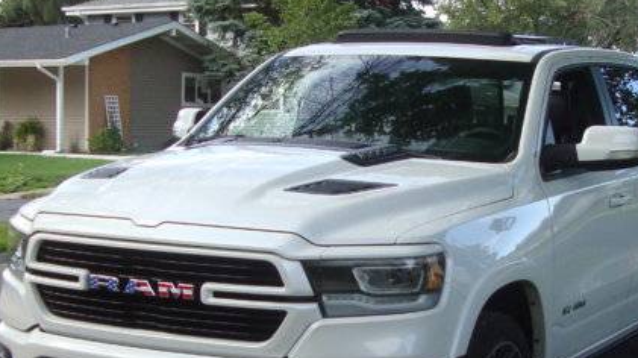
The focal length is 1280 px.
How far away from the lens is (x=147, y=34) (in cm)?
4015

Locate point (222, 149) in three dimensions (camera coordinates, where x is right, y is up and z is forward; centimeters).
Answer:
(-45, 14, 612)

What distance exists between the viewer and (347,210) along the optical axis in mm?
4918

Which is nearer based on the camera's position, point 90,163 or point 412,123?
point 412,123

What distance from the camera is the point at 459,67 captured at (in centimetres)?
649

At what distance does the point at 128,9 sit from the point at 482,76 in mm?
44889

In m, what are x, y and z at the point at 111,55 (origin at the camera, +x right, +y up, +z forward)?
(-6.24, 3.70, 39.94)

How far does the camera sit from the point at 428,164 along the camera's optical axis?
571cm

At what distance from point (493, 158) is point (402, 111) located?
611mm

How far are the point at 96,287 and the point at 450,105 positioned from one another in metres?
2.09

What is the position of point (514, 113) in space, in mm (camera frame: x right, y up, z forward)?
(945, 320, 6172)

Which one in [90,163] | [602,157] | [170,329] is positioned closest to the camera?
[170,329]

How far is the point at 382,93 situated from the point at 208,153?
39.0 inches

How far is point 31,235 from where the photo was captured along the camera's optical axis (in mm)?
5350

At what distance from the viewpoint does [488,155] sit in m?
5.92

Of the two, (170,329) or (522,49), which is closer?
(170,329)

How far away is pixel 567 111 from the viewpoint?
663cm

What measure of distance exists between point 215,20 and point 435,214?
35.3m

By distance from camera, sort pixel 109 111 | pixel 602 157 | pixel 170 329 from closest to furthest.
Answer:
pixel 170 329, pixel 602 157, pixel 109 111

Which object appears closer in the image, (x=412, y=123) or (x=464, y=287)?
(x=464, y=287)

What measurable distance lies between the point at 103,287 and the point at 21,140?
36.1m

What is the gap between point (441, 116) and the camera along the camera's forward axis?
20.4 feet

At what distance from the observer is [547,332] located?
569cm
